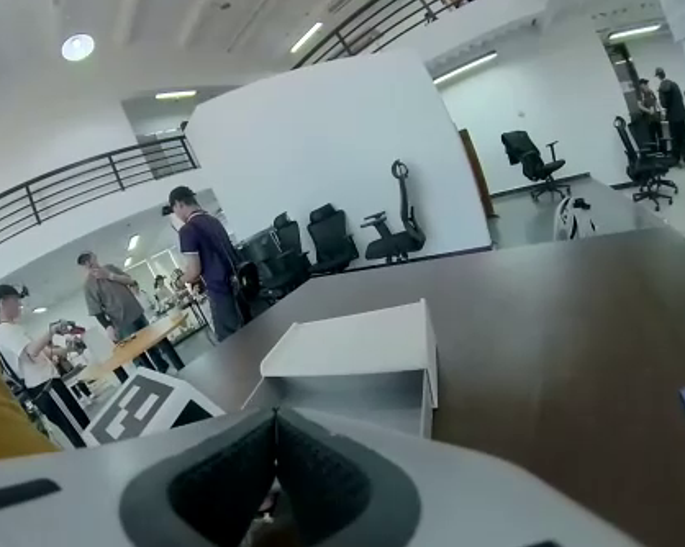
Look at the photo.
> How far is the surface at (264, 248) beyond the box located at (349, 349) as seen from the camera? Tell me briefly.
Roughly 2.83 m.
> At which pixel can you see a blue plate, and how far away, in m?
This photo doesn't show any blue plate.
